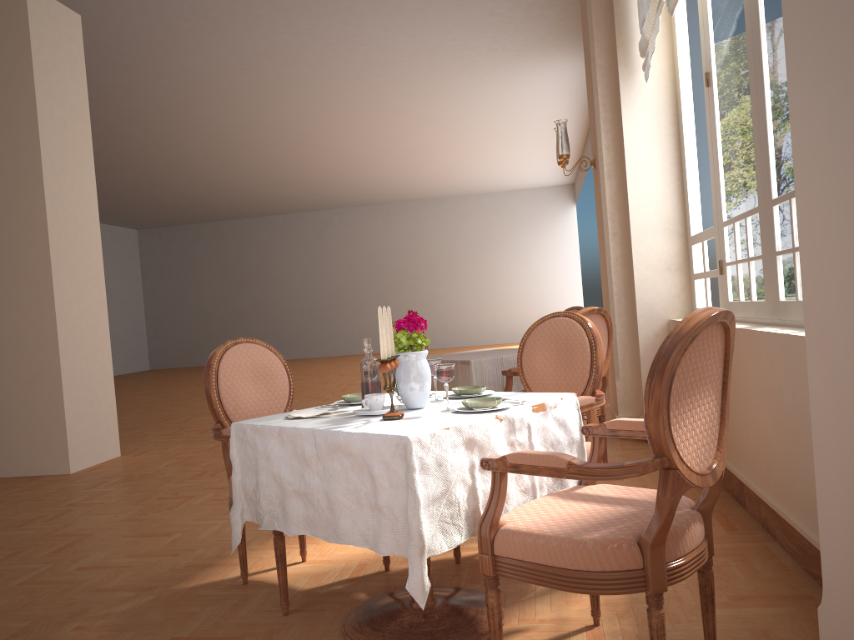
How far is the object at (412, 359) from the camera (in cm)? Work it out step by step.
Opposite edges: (409, 310), (415, 409)
True span ≈ 30.3 cm
Apparent span = √((415 − 409)² + (409 − 310)²) = 99 px
Focal length ≈ 740 px
Depth = focal length × true span / apparent span = 740 × 30.3 / 99 = 226.5 cm
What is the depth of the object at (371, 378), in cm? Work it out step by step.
Opposite edges: (364, 338), (374, 409)
True span ≈ 22.2 cm
Apparent span = √((374 − 364)² + (409 − 338)²) = 72 px
Depth = focal length × true span / apparent span = 740 × 22.2 / 72 = 228.2 cm
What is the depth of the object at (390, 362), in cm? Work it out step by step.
Opposite edges: (384, 306), (393, 419)
True span ≈ 32.2 cm
Apparent span = √((393 − 384)² + (419 − 306)²) = 113 px
Depth = focal length × true span / apparent span = 740 × 32.2 / 113 = 210.9 cm
